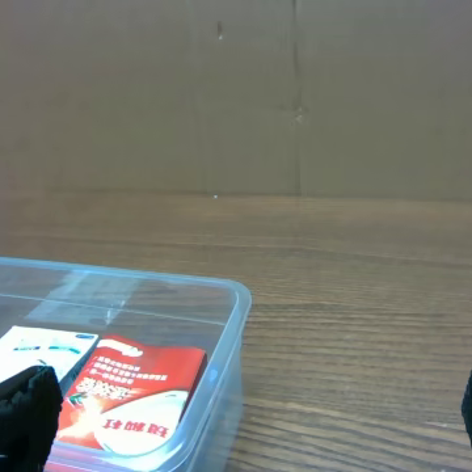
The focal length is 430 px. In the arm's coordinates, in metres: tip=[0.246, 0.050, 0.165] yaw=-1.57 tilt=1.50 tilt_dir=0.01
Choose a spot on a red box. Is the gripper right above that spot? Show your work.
Red box: pixel (131, 388)
Going straight down, the gripper lands: below the picture
Offset right in the picture ≈ -0.082 m
Offset up in the picture ≈ 0.108 m
Picture right, in the arm's axes = (cos(yaw), sin(yaw)) = (cos(-1.57), sin(-1.57)) = (0.001, -1.000)
Picture up, in the arm's axes = (-sin(yaw), cos(yaw)) = (1.000, 0.001)
Move = offset right * picture right + offset up * picture up = -0.082 * (0.001, -1.000) + 0.108 * (1.000, 0.001) = (0.108, 0.082) m
Goal = tip + move = (0.246, 0.050) + (0.108, 0.082) = (0.354, 0.132) m
Distance to move = sqrt(0.108^2 + 0.082^2) = 0.136 m
Lined up (within 0.02 m)? 0.136 >= 0.02, so no
